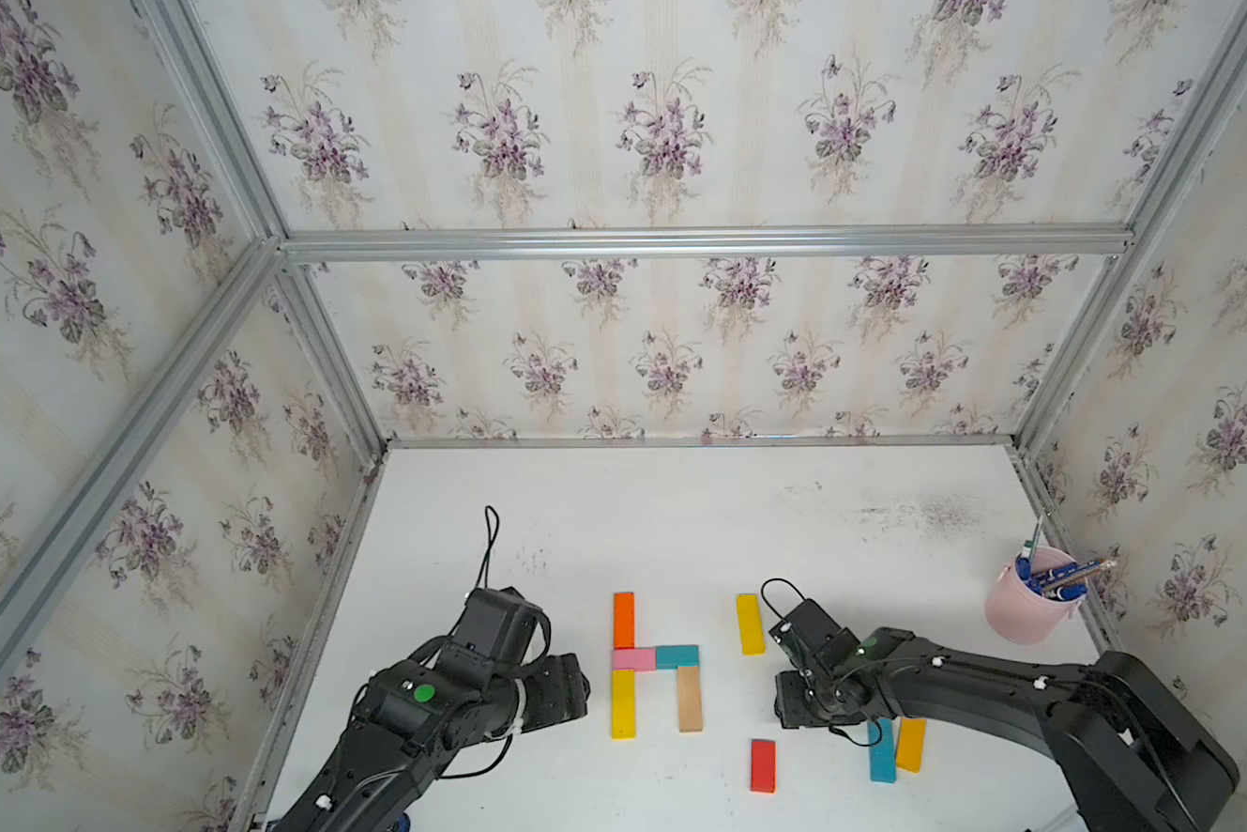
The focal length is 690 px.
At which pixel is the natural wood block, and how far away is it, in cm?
(691, 686), 92.5 cm
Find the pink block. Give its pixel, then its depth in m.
(622, 656), 0.968 m
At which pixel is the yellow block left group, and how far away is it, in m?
(624, 683), 0.933 m
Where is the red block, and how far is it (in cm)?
(762, 752), 86.9 cm
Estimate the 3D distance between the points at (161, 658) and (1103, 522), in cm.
129.9
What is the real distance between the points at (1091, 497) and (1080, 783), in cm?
77.9
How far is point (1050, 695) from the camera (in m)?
0.501
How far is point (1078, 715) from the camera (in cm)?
46.9
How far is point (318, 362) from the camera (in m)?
1.085
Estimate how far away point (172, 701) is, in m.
0.782
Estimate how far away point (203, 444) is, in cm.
86.2
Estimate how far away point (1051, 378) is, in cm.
116.7
